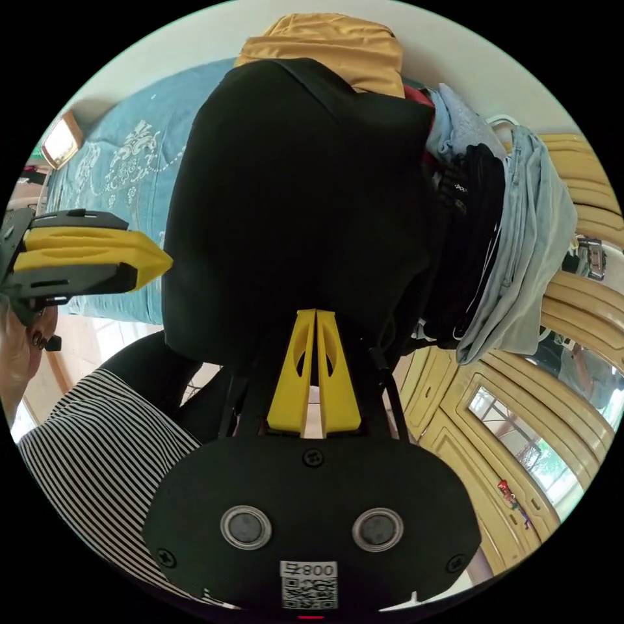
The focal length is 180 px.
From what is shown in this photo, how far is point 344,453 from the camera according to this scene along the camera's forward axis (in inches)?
1.80
